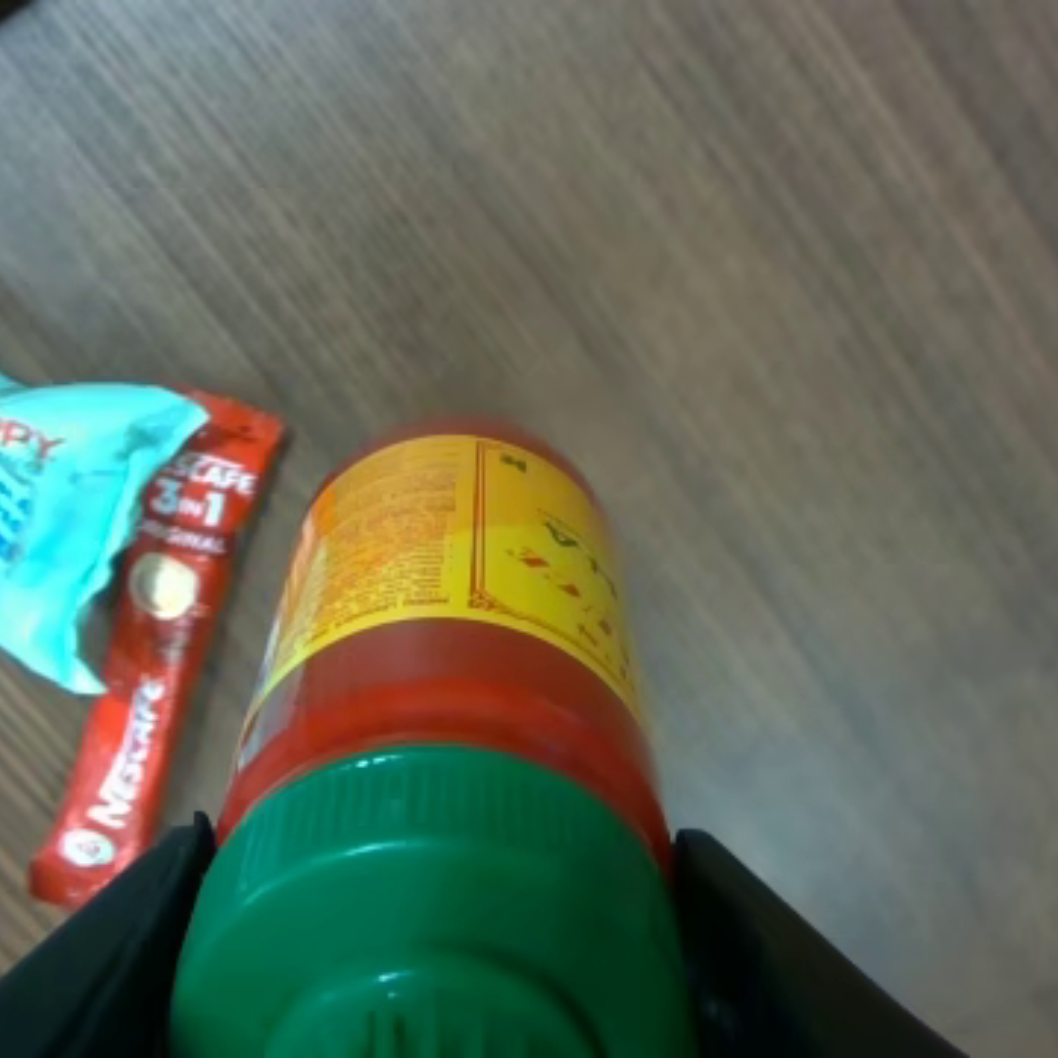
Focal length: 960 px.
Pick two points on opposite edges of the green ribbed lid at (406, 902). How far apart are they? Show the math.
Actual size ≈ 3.7 cm
Endpoints: (198, 902), (668, 902)
Size in the image = 668 − 198 = 470 px
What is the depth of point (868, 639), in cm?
25.0
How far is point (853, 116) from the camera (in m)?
0.221
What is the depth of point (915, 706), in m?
0.253
